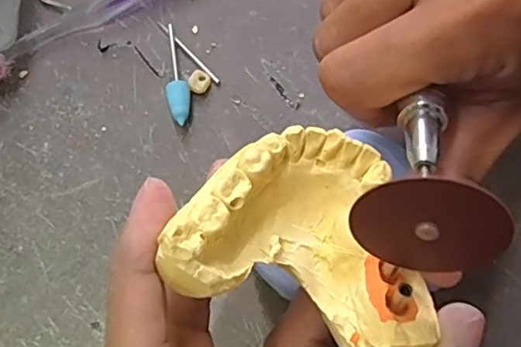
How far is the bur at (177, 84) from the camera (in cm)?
23.9
